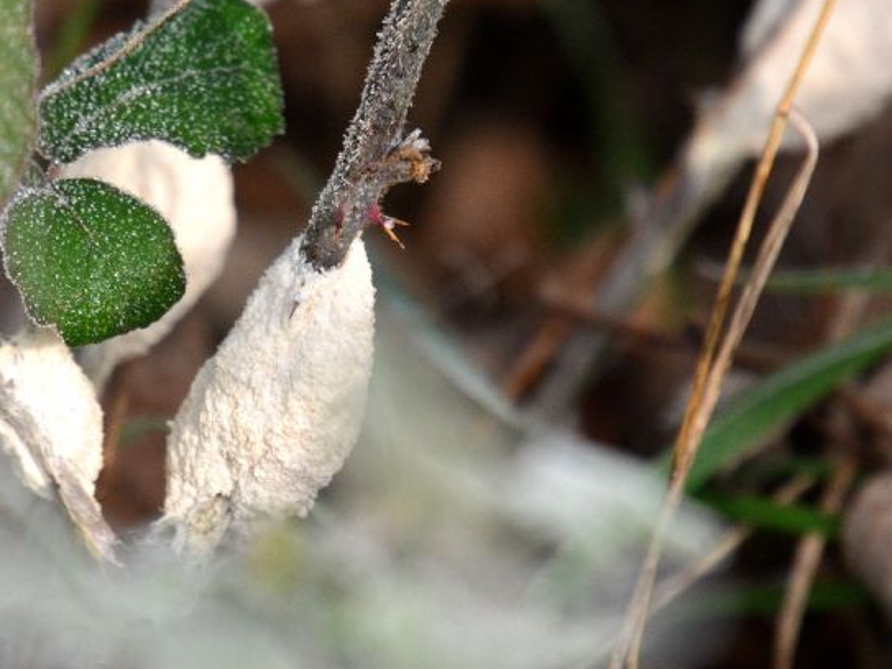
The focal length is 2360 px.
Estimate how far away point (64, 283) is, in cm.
26.5
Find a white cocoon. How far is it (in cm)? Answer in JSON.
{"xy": [275, 400], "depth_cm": 27.7}
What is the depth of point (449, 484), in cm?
34.6
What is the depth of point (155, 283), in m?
0.27
